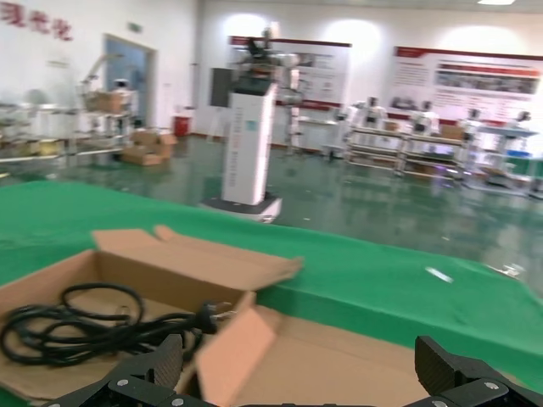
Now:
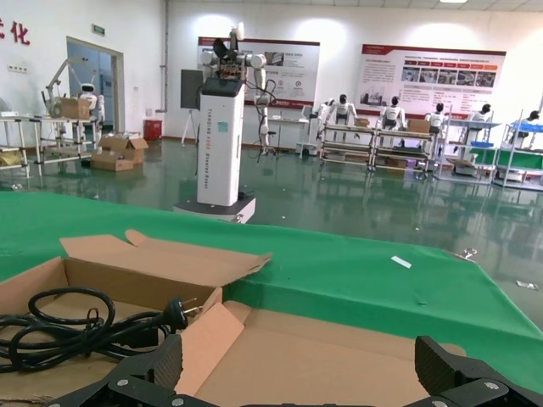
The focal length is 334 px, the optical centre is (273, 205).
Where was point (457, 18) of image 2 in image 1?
[499, 20]
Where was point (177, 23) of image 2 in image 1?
[210, 22]
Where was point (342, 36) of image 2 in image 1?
[375, 38]
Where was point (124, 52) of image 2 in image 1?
[158, 49]
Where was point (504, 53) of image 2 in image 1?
out of view
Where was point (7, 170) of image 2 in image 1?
[42, 160]
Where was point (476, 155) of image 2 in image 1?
[511, 165]
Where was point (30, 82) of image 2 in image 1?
[69, 77]
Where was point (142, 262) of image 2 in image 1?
[171, 259]
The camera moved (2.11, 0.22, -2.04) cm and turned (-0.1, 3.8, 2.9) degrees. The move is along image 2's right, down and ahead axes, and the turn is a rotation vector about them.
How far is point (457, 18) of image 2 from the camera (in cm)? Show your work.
Same point in image 1: (499, 20)
Lens distortion: small
With the camera's turn undone = (499, 20) rotated by (0.1, -3.8, -2.9) degrees = (459, 16)
Parallax in x = 459 − 457 = 2 px, too small to triangulate
Depth ≈ 557.2 cm
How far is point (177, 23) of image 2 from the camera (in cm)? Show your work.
Same point in image 1: (210, 22)
Lens distortion: small
With the camera's turn undone = (210, 22) rotated by (0.1, -3.8, -2.9) degrees = (177, 22)
Parallax in y = 22 − 23 = -1 px, too small to triangulate
Depth ≈ 640.6 cm
